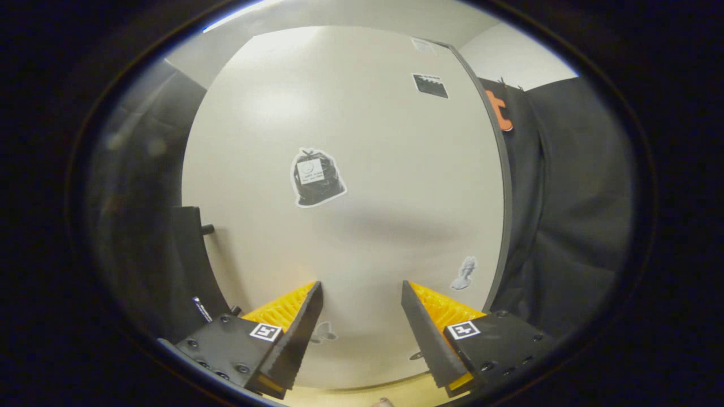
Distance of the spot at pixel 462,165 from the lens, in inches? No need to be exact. 7 in.
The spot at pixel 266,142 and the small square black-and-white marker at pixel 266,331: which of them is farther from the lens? The spot at pixel 266,142.
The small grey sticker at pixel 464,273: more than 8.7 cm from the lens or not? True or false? True.
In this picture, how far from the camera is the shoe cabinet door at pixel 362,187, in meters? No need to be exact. 0.16 m.
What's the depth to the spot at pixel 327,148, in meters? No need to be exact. 0.15 m.
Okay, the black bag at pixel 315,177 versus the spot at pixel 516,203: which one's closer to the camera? The black bag at pixel 315,177.
